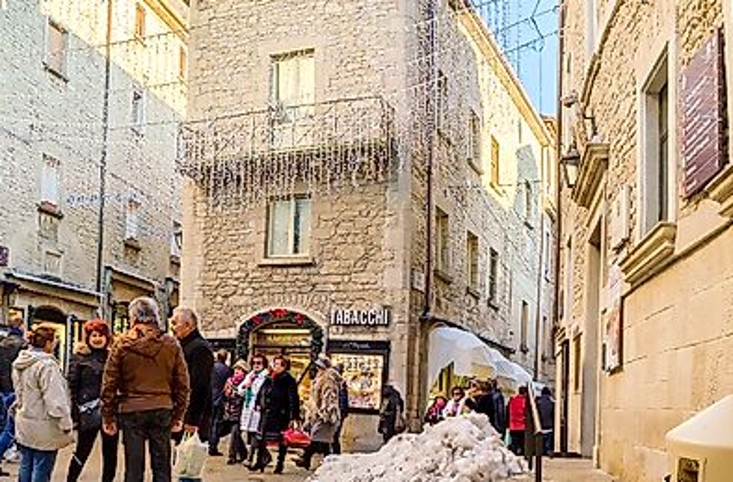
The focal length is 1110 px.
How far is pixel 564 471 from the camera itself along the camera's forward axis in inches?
509

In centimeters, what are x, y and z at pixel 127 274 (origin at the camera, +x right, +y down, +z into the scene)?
(-755, 106, 3527)

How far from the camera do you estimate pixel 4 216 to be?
93.1 feet

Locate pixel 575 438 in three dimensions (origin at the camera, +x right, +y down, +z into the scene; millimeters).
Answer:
(3262, 3072, 17364)

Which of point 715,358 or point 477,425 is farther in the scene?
point 477,425

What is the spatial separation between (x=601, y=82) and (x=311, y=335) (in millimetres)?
12125

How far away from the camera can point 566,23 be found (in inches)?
827

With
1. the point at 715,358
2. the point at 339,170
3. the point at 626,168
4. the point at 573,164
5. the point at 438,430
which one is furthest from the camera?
the point at 339,170

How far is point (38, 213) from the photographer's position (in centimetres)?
3006

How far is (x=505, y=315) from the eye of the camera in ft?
117

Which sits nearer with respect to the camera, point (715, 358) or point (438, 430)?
point (715, 358)

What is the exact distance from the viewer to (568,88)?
67.3 ft

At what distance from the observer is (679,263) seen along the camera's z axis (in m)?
8.07

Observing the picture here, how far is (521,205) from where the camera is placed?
3878cm

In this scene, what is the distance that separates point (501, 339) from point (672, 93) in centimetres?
2677

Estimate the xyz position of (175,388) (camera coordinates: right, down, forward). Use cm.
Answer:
(-142, 110, 834)

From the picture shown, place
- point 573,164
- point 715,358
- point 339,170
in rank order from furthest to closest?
point 339,170 > point 573,164 > point 715,358

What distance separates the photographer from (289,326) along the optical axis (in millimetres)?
24633

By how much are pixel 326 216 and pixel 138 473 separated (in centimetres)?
1663

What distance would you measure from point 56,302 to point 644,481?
81.0 ft

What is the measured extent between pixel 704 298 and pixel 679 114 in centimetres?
154

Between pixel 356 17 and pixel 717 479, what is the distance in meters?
21.7

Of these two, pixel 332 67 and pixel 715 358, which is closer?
pixel 715 358
